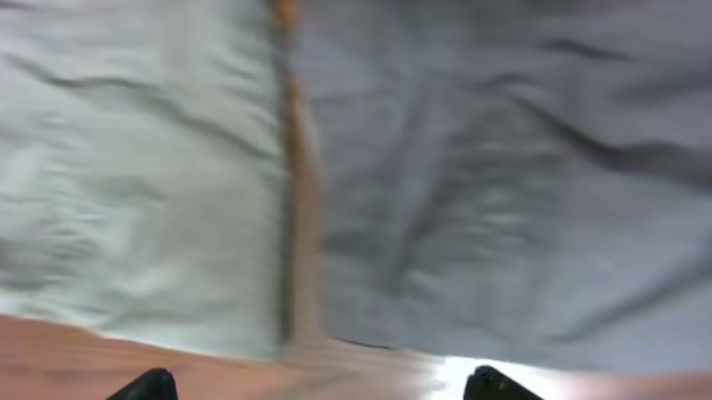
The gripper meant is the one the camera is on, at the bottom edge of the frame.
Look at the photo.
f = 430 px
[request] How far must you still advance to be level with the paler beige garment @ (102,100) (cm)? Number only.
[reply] 22.0
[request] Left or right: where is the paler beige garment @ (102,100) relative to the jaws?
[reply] left
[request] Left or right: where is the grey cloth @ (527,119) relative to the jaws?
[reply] right
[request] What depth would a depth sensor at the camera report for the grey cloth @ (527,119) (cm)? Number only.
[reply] 24.1
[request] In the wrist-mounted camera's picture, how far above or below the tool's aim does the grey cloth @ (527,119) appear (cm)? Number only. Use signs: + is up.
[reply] 2.6
